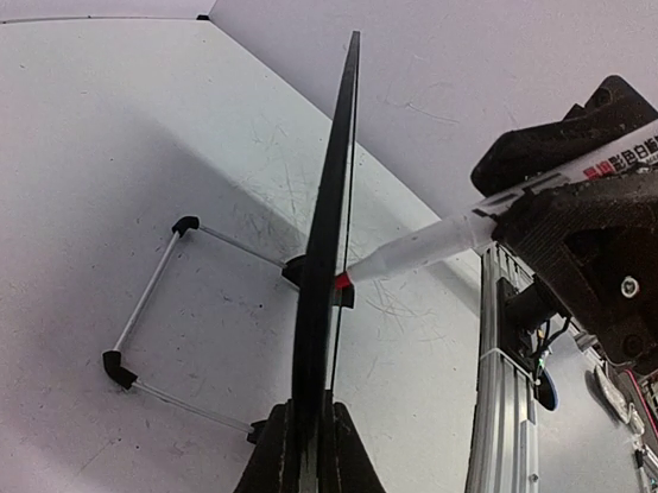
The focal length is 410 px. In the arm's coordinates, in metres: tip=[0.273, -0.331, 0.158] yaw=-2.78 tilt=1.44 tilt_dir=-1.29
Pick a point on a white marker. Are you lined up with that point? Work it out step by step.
White marker: at (455, 236)
Spot straight below the gripper: below the image
Gap right in the image ~ 0.002 m
Gap up in the image ~ 0.019 m
Image right, in the arm's axes = (cos(yaw), sin(yaw)) = (cos(-2.78), sin(-2.78)) = (-0.935, -0.354)
Image up, in the arm's axes = (-sin(yaw), cos(yaw)) = (0.354, -0.935)
Move = gap right * image right + gap up * image up = 0.002 * (-0.935, -0.354) + 0.019 * (0.354, -0.935) = (0.005, -0.018) m
Target = tip + move = (0.273, -0.331) + (0.005, -0.018) = (0.278, -0.349) m
Distance to move = sqrt(0.005**2 + (-0.018)**2) = 0.019 m
Lined up (within 0.02 m)? 0.019 < 0.02, so yes
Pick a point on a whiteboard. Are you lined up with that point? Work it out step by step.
Whiteboard: at (330, 207)
Spot straight below the gripper: below the image
Gap right in the image ~ -0.022 m
Gap up in the image ~ 0.027 m
Image right, in the arm's axes = (cos(yaw), sin(yaw)) = (cos(-2.78), sin(-2.78)) = (-0.935, -0.354)
Image up, in the arm's axes = (-sin(yaw), cos(yaw)) = (0.354, -0.935)
Move = gap right * image right + gap up * image up = -0.022 * (-0.935, -0.354) + 0.027 * (0.354, -0.935) = (0.030, -0.017) m
Target = tip + move = (0.273, -0.331) + (0.030, -0.017) = (0.303, -0.348) m
Distance to move = sqrt(0.030**2 + (-0.017)**2) = 0.034 m
Lined up (within 0.02 m)? 0.034 >= 0.02, so no
